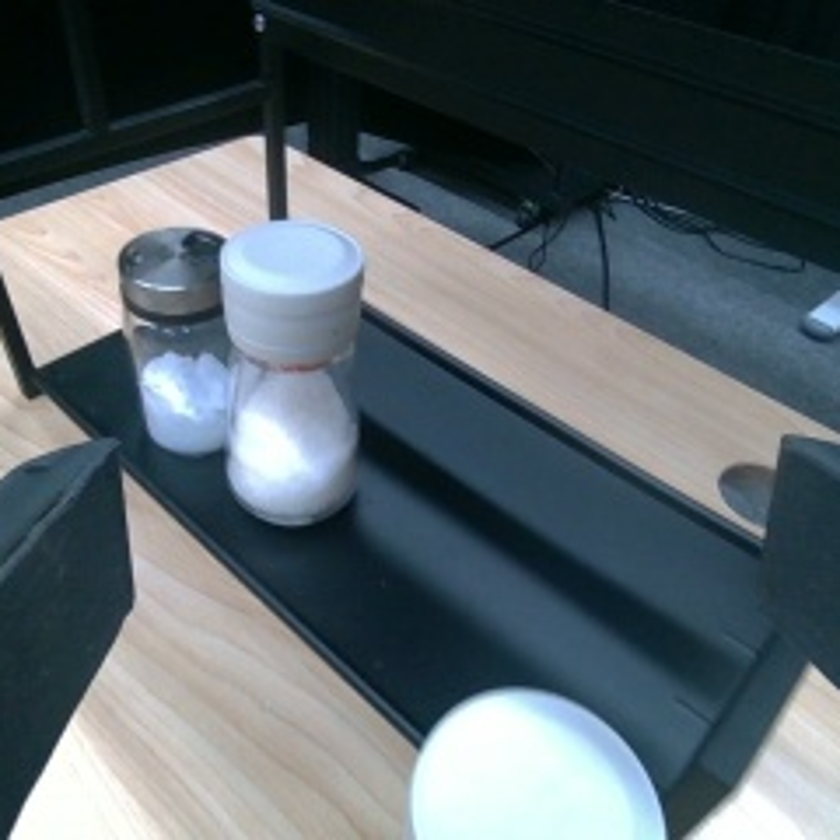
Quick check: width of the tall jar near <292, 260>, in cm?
About 4.9 centimeters, judging by the image.
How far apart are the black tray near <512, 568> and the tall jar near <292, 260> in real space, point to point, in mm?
My estimate is 177 millimeters.
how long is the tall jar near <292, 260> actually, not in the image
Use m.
Maybe 0.137 meters.
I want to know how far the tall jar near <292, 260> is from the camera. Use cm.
Estimated at 29.1 centimeters.
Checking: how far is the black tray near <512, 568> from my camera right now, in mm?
359 millimeters or so.
